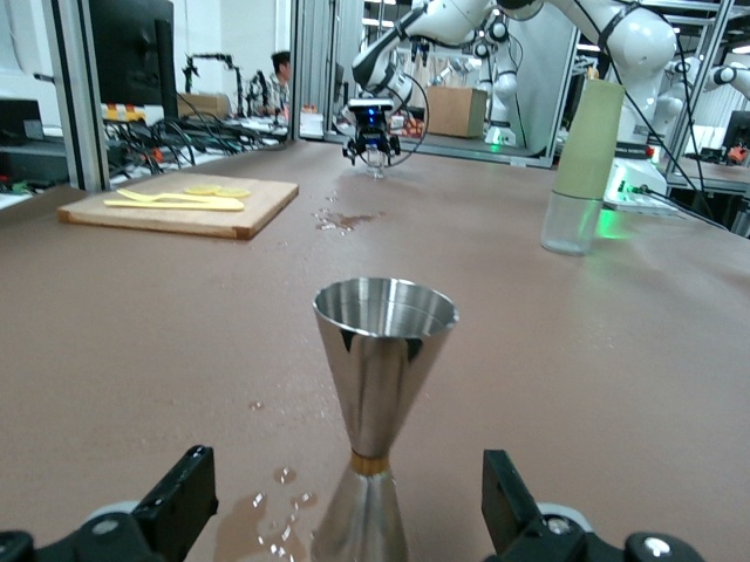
the steel jigger at column 380, row 386 offset above or below gripper aim (wrist camera) ... Up by 3.3 centimeters.
the steel jigger at column 380, row 386 horizontal offset from tool tip ... Right by 1.1 centimeters.
